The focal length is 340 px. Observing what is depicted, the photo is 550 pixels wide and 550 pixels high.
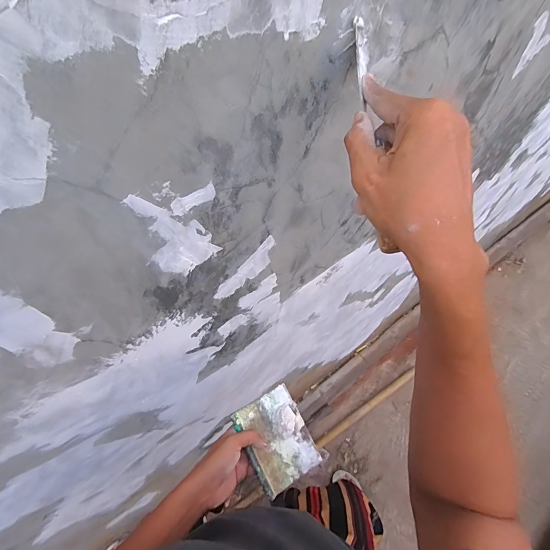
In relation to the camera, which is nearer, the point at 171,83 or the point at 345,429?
the point at 171,83

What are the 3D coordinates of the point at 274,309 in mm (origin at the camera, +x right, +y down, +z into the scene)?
(-2, 55, 550)

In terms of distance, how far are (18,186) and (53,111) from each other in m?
0.05

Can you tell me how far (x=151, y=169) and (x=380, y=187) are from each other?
0.497 ft

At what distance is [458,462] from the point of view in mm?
247

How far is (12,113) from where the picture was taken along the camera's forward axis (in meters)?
0.16

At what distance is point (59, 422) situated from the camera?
0.39 metres

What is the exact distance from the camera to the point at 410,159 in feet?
0.64

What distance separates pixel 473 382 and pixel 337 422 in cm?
125.6

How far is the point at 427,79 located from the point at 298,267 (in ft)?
0.88

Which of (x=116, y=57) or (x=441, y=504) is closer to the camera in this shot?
(x=116, y=57)

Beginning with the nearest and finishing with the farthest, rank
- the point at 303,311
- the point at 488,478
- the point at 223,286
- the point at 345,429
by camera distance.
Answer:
the point at 488,478, the point at 223,286, the point at 303,311, the point at 345,429

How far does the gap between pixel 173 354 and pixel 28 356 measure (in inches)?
7.19

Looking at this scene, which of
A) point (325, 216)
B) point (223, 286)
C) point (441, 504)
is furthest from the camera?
point (325, 216)

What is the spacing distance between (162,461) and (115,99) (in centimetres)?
82.3

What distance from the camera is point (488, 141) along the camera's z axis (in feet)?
2.07

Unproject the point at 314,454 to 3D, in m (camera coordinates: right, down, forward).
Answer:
(0.056, 0.253, 0.485)

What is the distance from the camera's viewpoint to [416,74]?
34.0cm

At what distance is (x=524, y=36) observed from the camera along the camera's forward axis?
43.6cm

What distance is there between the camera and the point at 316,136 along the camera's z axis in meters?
0.31

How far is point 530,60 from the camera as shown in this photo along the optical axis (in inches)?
19.65

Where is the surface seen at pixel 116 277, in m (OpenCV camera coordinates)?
(-0.132, 0.002, 0.281)

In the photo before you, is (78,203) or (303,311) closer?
(78,203)
